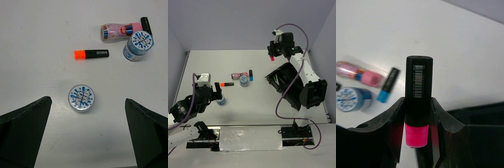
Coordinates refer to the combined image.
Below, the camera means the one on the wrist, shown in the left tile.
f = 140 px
- side shift to align with the blue-white disc @ (81,97) (mm): left by 22
- the orange-ended marker @ (91,54) depth along approach from the gripper tips (mm): 246
- estimated depth of the blue-white disc @ (81,97) (mm): 319
